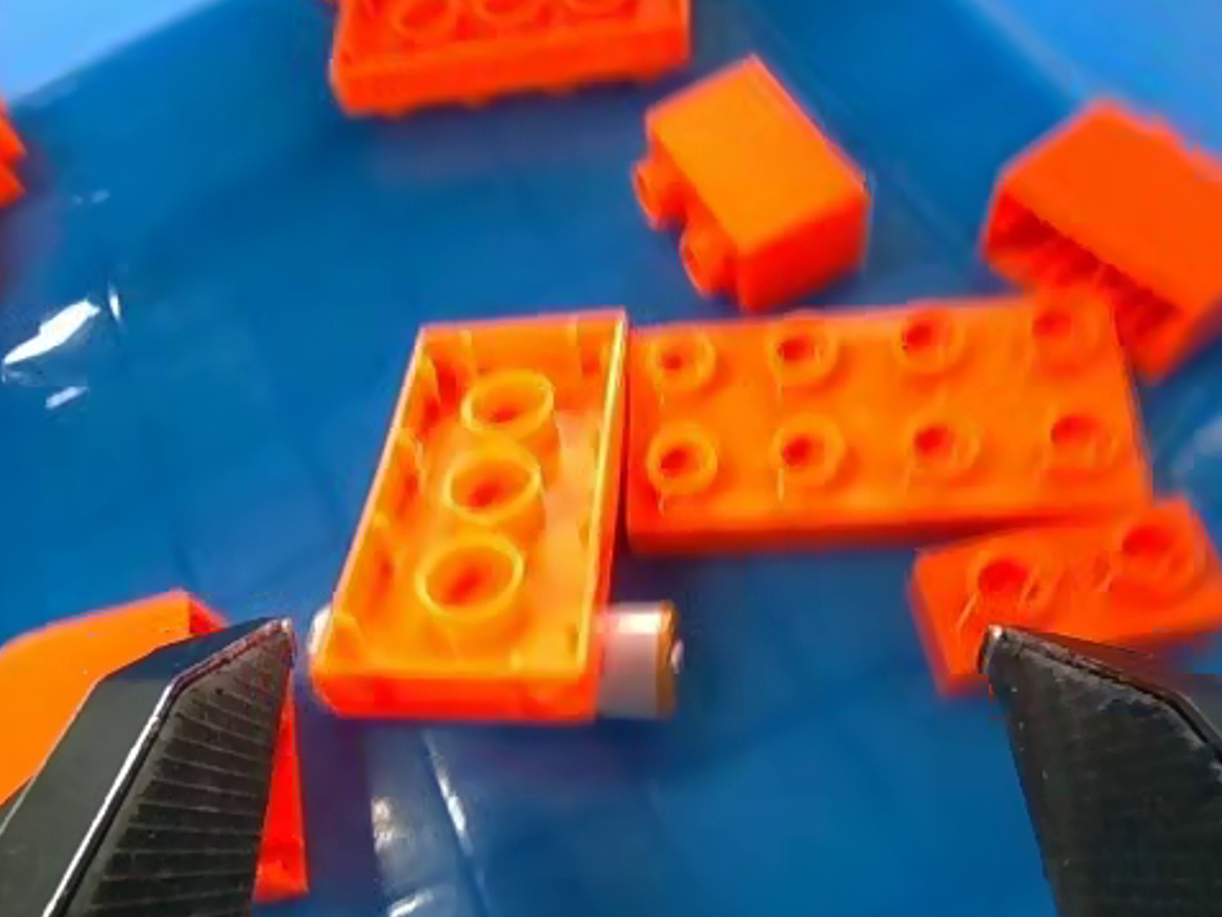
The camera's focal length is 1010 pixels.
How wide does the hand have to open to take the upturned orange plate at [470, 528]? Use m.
approx. 0.033 m
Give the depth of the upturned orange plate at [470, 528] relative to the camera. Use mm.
approx. 131 mm
